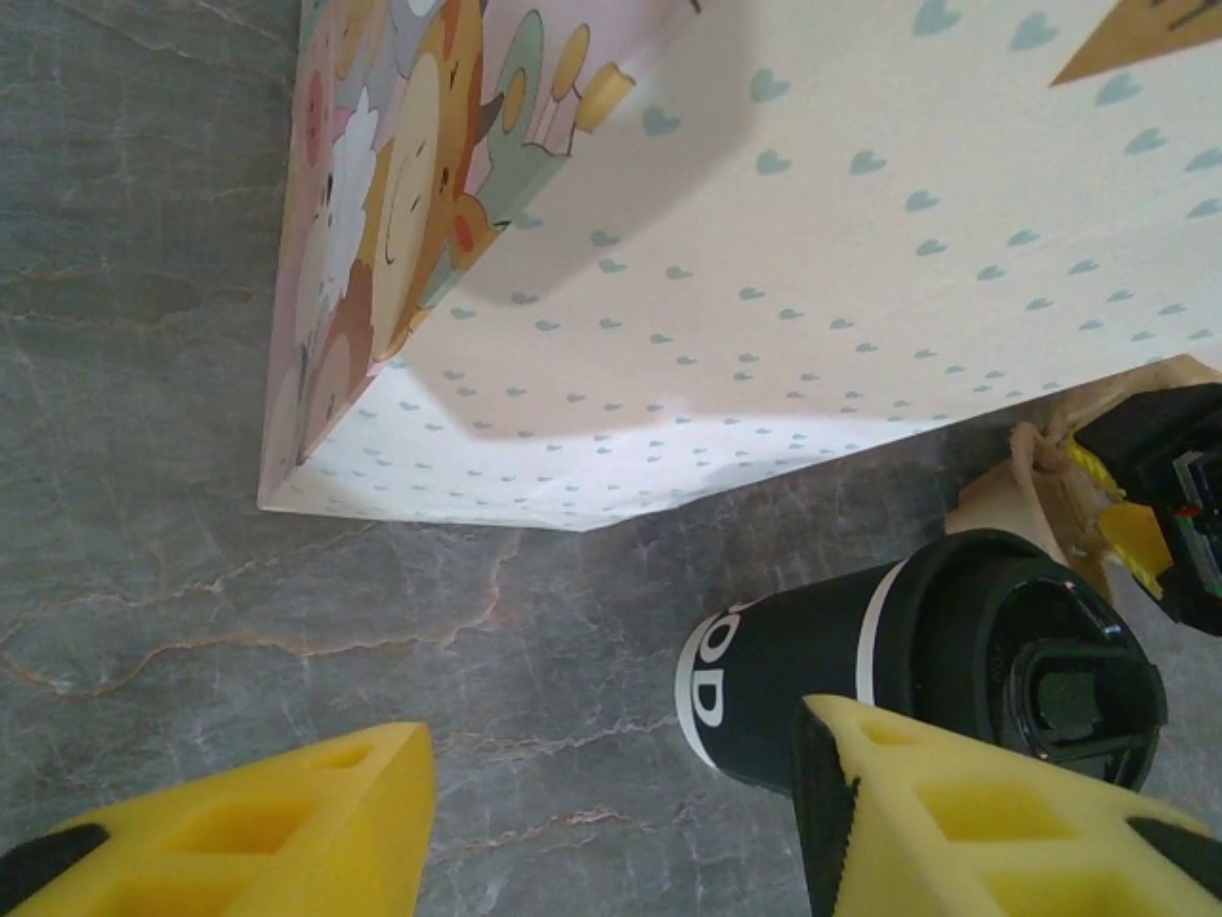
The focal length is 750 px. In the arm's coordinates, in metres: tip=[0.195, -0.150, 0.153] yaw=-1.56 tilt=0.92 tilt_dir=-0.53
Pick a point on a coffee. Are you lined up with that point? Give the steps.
Coffee: at (917, 660)
Going straight down, the gripper lands at: (329, 714)
Error right in the picture: about 0.109 m
Error up in the picture: about 0.012 m
Picture right, in the arm's axes = (cos(yaw), sin(yaw)) = (cos(-1.56), sin(-1.56)) = (0.011, -1.000)
Picture up, in the arm's axes = (-sin(yaw), cos(yaw)) = (1.000, 0.011)
Move = error right * picture right + error up * picture up = 0.109 * (0.011, -1.000) + 0.012 * (1.000, 0.011) = (0.013, -0.109) m
Target = tip + move = (0.195, -0.150) + (0.013, -0.109) = (0.208, -0.259) m
Length of the move = sqrt(0.013^2 + (-0.109)^2) = 0.110 m
Lined up (within 0.02 m)? 0.110 >= 0.02, so no
